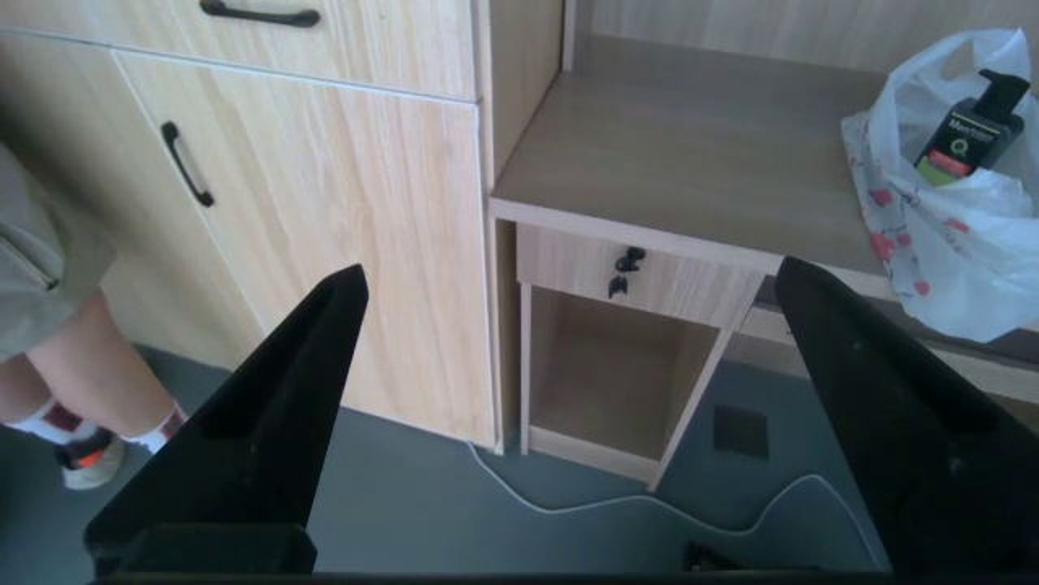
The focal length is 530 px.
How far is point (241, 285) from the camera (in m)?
0.821
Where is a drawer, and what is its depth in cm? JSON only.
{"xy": [690, 290], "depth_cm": 59.5}
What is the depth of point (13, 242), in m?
0.618
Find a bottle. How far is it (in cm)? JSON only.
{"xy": [979, 129], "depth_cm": 51.9}
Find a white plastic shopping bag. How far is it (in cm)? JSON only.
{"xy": [953, 233], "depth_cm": 44.7}
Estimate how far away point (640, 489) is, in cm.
100.4
